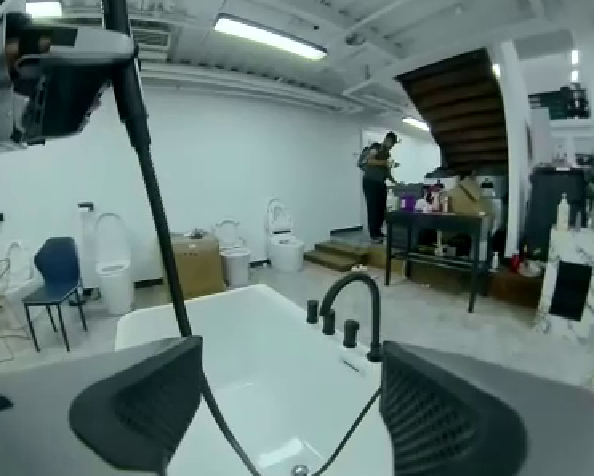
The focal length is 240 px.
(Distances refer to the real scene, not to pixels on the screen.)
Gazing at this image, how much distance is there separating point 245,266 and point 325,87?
306.4 cm

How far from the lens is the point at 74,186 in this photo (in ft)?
6.521

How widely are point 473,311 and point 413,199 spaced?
4.199 ft

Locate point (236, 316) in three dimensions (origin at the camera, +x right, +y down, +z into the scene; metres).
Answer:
(-0.297, 0.388, 1.133)

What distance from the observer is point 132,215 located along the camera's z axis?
239.3cm

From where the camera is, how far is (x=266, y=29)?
64.19 inches

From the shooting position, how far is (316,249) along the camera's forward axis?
12.948 ft

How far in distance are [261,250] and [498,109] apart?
3.843 meters

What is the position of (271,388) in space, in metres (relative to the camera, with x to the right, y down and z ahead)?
(-0.112, 0.693, 1.003)

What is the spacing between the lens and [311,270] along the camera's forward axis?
3251 mm

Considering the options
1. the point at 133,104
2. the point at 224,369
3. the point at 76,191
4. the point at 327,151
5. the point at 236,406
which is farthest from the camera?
the point at 327,151

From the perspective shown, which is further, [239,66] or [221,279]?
[239,66]

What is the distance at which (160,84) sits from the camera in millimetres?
2260

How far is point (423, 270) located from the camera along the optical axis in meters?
2.624

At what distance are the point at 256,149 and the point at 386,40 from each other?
83.59 inches

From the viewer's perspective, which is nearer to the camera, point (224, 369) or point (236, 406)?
point (236, 406)

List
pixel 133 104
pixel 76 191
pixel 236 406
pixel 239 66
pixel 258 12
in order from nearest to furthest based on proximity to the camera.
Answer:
pixel 133 104
pixel 236 406
pixel 258 12
pixel 76 191
pixel 239 66

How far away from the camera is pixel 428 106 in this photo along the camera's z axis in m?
3.029

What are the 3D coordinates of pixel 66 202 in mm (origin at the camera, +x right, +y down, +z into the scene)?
(-2486, -365, 1958)

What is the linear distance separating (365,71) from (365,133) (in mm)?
1507

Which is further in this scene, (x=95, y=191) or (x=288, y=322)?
(x=95, y=191)

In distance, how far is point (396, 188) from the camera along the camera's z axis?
2892 millimetres

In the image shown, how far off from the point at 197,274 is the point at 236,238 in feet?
2.842
